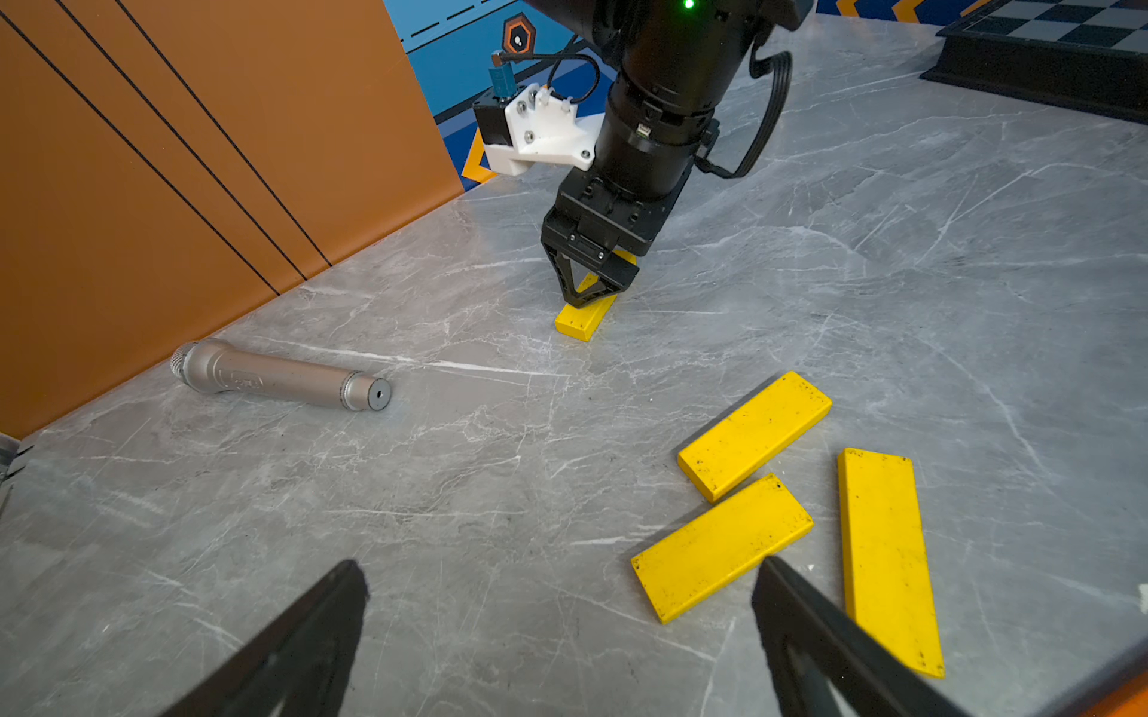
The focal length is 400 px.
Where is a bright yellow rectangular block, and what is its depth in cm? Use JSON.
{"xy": [711, 551], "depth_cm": 20.7}
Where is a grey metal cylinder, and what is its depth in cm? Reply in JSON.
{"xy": [213, 367], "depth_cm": 36.4}
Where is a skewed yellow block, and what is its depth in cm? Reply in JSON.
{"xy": [576, 322], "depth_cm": 32.3}
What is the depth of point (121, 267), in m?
0.428
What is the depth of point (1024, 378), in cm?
23.3
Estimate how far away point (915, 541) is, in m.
0.191
